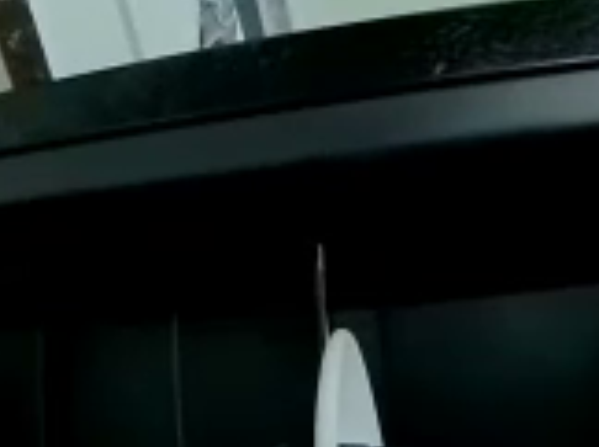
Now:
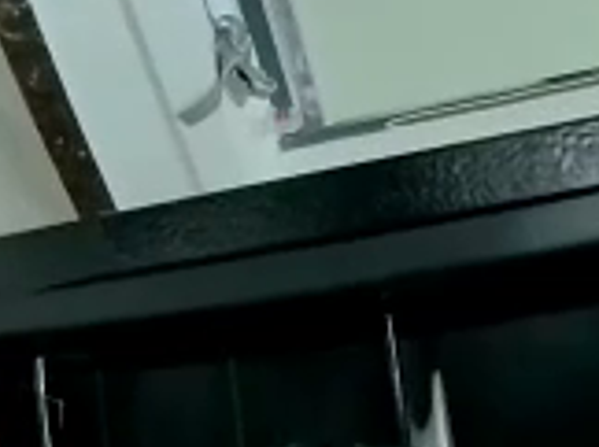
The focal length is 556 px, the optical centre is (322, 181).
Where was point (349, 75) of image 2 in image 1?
hidden
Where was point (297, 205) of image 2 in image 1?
[214, 76]
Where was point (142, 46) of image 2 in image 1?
[125, 12]
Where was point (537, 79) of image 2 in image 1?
hidden
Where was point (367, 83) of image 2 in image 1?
hidden
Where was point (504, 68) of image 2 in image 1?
hidden
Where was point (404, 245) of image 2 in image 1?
[329, 121]
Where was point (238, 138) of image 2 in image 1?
hidden
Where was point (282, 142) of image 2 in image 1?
hidden
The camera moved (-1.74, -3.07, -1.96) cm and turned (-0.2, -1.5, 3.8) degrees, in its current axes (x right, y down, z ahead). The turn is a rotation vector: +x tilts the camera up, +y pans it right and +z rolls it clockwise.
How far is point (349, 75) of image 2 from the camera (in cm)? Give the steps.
In image 1: hidden, so can't triangulate
Depth ≈ 112.3 cm
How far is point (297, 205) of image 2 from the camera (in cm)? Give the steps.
In image 1: (214, 76)
Lens distortion: small
Corrected for the turn = (214, 76) rotated by (0.2, 1.5, -3.8) degrees = (222, 81)
Shift in y = 81 - 205 = -124 px
Pixels from centre = 81 - 181 = -100 px
Depth = (focal length * move down - pixels from centre * move ahead) / shift = (556 * (-3.07) - (-100) * (-1.96)) / (-124) = (-1706.92 - 196) / (-124) = -1902.92 / (-124) = 15.3 cm
